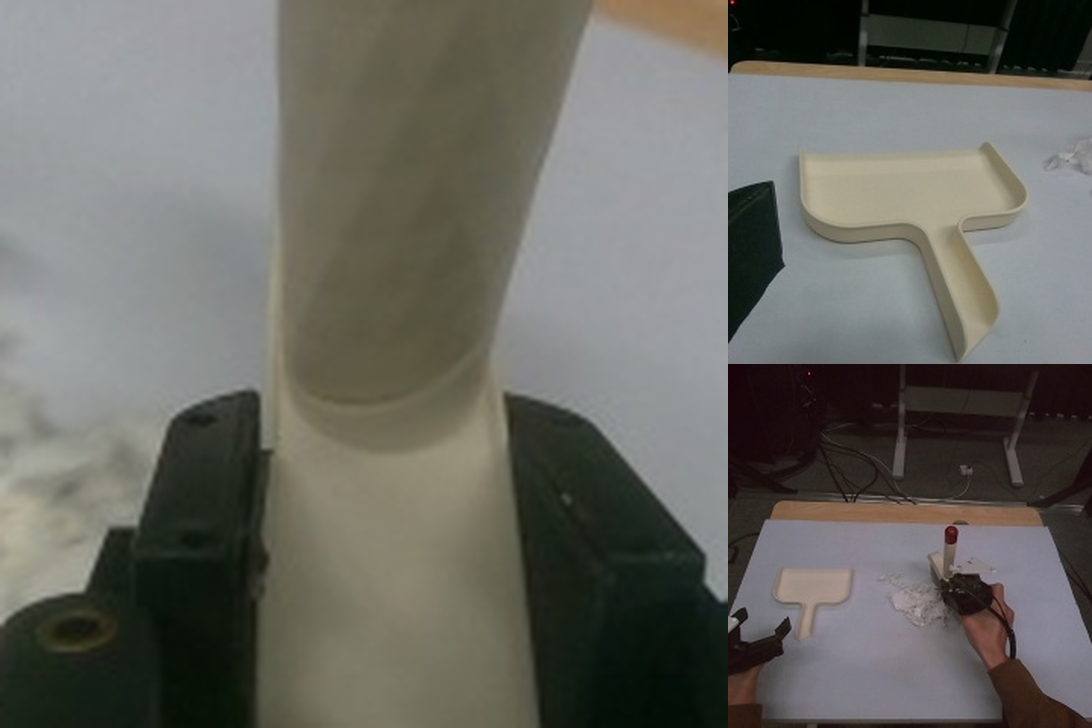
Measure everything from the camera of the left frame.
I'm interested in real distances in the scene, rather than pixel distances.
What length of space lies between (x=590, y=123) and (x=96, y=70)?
145 mm

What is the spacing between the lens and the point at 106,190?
0.829 feet

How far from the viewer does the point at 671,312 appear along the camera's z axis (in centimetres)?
25.6

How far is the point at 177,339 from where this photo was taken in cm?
22.8

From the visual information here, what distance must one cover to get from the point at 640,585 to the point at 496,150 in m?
0.035

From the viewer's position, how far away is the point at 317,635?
8.3 centimetres

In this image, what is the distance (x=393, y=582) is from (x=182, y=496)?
2.0 cm

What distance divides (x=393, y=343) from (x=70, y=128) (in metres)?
0.204

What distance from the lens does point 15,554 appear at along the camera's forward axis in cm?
17.9

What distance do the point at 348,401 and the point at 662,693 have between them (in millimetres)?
39

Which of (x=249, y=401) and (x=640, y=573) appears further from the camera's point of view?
(x=249, y=401)

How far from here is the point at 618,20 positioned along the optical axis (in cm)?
36.9

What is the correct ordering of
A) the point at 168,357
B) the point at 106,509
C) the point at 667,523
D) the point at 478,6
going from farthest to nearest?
1. the point at 168,357
2. the point at 106,509
3. the point at 667,523
4. the point at 478,6

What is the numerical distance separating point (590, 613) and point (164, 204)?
0.198 meters

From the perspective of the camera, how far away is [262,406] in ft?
0.363

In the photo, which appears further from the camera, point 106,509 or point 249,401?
point 106,509

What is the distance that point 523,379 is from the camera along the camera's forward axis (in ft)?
0.773

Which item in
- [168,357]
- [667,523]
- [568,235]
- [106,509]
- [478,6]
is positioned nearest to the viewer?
[478,6]

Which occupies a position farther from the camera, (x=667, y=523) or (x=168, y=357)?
(x=168, y=357)

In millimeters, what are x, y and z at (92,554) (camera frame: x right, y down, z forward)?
(-52, 36, 180)

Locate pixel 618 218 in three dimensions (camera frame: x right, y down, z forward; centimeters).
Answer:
(6.8, -3.9, 27.4)

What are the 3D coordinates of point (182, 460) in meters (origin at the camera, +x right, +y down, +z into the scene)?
(-0.017, 0.009, 0.091)

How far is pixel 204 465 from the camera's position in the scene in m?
0.090
